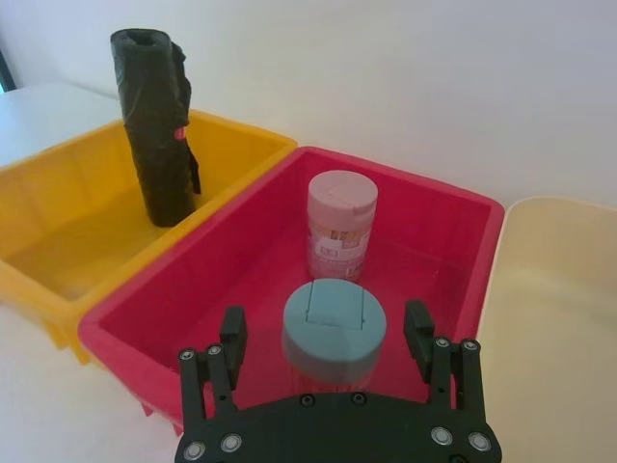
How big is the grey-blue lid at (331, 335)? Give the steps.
True size ≈ 5.0 cm
Opposite edges: (324, 382), (341, 279)
Size in pixels = √((341 - 324)² + (382 - 279)²) = 104 px
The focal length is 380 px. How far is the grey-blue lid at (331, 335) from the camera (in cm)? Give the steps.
Distance = focal length × true size / size in pixels = 380 × 5.0 / 104 = 18.3 cm
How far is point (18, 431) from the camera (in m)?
0.215
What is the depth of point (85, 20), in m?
0.526
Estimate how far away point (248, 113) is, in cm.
47.9
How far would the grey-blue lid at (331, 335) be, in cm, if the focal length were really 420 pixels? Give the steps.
Distance = focal length × true size / size in pixels = 420 × 5.0 / 104 = 20.2 cm
